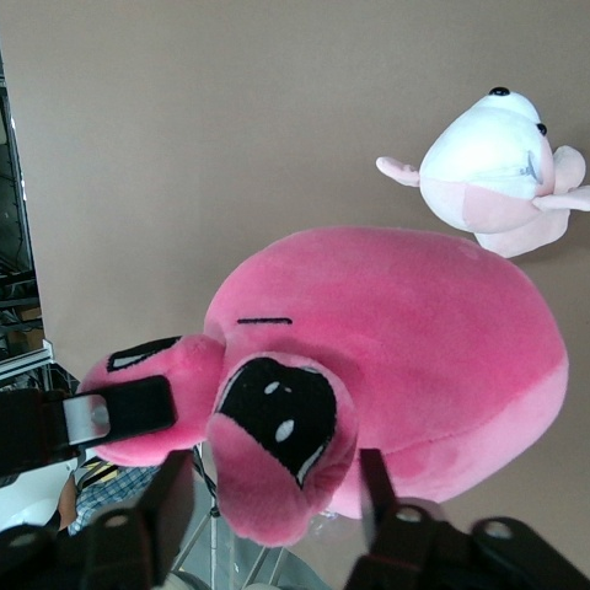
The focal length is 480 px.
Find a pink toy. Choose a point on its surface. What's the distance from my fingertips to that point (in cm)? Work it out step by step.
Where the fingertips would meet: pixel (274, 470), depth ≈ 16.4 cm
Pink toy: pixel (405, 343), depth ≈ 17.1 cm
Ahead = object depth - fingertip depth = 17.1 - 16.4 = 0.7 cm
Right of the fingertips ≈ 4.7 cm
Down from the fingertips ≈ -4.3 cm
Distance = √(ahead² + right² + down²) = √(0.7² + 4.7² + (-4.3)²) = 6.4 cm
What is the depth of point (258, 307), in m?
0.196
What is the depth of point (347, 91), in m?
0.597
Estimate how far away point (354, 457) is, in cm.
15.6
